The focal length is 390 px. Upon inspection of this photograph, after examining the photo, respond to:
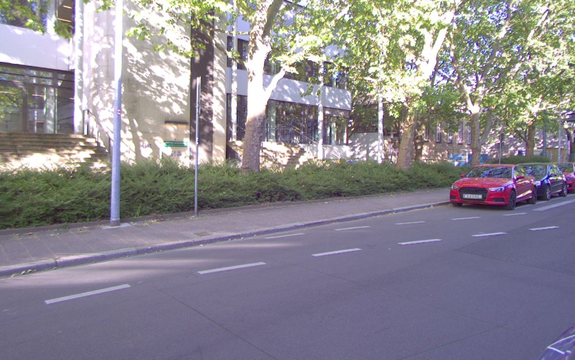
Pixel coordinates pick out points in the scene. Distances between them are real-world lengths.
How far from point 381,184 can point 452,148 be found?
45685 millimetres

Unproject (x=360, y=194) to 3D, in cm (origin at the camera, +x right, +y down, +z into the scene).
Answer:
(255, 50, 1418)

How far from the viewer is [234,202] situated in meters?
10.2

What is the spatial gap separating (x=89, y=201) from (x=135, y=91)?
31.4 ft

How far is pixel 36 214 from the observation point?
6.91 metres

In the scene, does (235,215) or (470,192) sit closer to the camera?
(235,215)

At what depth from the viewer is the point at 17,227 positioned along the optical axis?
6.68 m

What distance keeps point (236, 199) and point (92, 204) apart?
3.74 meters

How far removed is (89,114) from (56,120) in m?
4.41

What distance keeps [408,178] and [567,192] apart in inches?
289

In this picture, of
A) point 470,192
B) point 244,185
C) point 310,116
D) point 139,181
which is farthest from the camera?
point 310,116

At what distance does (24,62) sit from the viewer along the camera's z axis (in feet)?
55.4

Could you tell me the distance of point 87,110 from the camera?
50.8 ft

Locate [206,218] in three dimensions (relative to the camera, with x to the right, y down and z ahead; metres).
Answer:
(-1.88, 0.85, 8.86)

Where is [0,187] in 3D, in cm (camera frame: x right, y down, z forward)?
(-583, 17, 737)

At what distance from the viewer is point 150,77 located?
54.1ft

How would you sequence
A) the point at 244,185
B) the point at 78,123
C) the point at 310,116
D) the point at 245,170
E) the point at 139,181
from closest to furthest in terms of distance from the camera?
the point at 139,181 < the point at 244,185 < the point at 245,170 < the point at 78,123 < the point at 310,116

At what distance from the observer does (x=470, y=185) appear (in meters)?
13.1

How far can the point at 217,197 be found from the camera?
9880 mm

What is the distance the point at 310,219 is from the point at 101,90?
11.4 metres

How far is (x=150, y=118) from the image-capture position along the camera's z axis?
16.6 meters

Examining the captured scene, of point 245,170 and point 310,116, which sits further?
point 310,116

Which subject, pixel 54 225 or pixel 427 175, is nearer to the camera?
pixel 54 225
